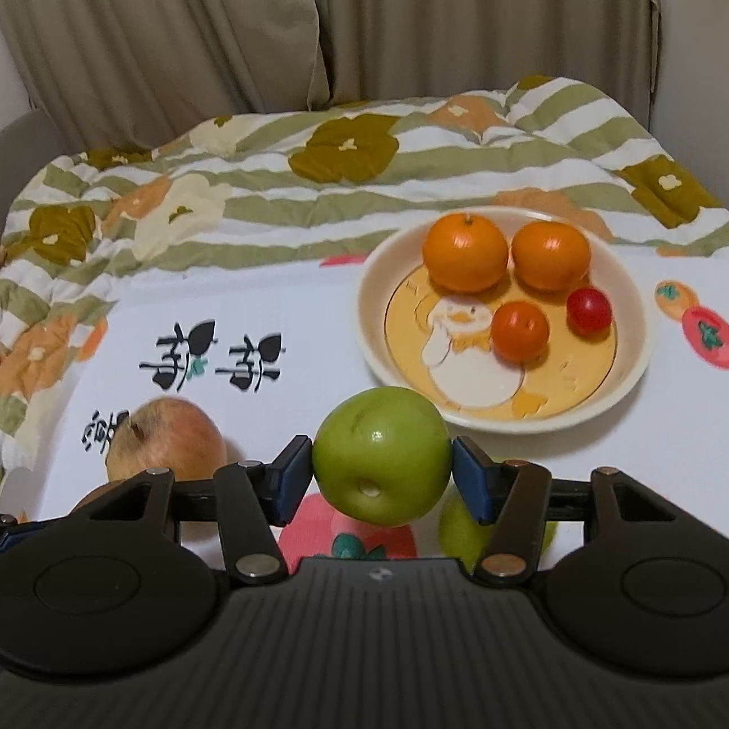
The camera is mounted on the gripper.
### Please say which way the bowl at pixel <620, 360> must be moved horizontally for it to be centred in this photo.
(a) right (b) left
(b) left

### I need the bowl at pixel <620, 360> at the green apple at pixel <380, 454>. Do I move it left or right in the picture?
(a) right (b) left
(b) left

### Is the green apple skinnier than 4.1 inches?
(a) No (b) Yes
(b) Yes

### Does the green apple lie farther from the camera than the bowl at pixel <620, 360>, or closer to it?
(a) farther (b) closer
(b) closer

